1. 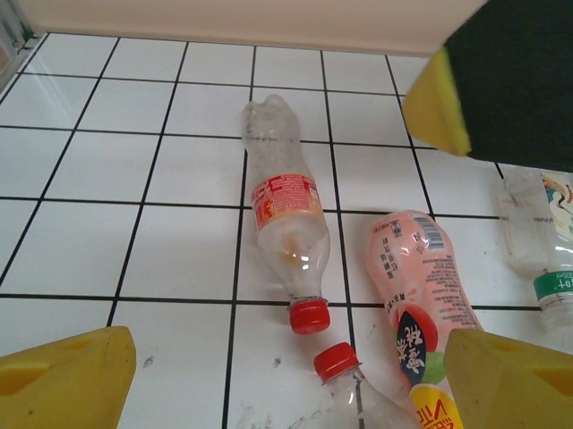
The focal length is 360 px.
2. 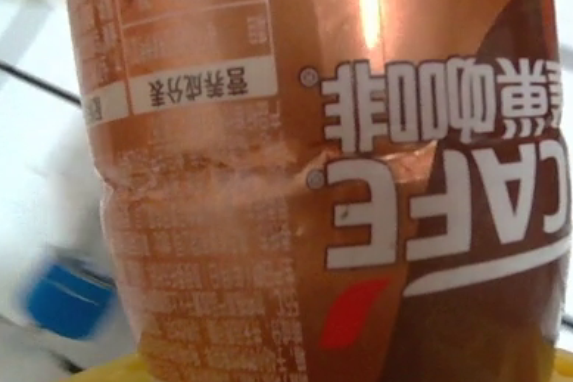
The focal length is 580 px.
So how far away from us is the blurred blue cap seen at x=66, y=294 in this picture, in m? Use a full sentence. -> The range from the camera to the blurred blue cap seen at x=66, y=294 is 0.203 m.
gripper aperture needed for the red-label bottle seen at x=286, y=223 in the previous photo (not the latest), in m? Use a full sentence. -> Measured across, the red-label bottle seen at x=286, y=223 in the previous photo (not the latest) comes to 0.057 m.
